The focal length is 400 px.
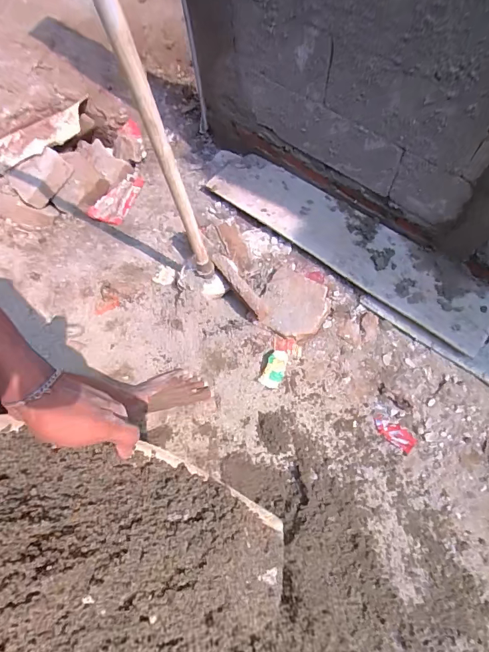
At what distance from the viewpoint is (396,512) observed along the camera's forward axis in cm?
98.2

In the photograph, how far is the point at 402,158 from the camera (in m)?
1.010

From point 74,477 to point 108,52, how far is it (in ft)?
5.353

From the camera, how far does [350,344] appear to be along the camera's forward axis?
1.147 m

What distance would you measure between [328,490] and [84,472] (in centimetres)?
75.3

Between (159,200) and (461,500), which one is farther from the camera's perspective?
(159,200)

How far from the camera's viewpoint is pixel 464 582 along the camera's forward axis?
0.905 metres

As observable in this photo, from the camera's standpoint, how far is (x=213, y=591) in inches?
14.77

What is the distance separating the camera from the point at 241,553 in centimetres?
38.7

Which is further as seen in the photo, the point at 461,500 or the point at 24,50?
the point at 24,50

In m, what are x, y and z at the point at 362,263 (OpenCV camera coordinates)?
(0.356, -0.189, 1.192)

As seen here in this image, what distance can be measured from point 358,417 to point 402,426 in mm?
117

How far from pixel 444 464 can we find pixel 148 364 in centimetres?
81.3

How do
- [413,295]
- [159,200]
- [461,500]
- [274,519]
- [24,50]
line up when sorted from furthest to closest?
[24,50]
[159,200]
[413,295]
[461,500]
[274,519]

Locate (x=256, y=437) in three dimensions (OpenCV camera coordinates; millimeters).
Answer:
(32, 286, 1064)

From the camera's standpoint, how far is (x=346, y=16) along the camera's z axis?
0.805 m

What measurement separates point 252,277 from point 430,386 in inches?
23.06

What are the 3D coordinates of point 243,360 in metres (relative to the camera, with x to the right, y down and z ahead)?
(-0.001, 0.093, 1.113)

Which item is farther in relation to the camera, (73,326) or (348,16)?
(73,326)

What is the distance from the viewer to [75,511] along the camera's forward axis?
37.1 centimetres

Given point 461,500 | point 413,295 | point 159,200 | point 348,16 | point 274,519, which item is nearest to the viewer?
point 274,519

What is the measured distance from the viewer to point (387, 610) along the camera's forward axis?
87.0 cm

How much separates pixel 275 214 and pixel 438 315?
1.853ft
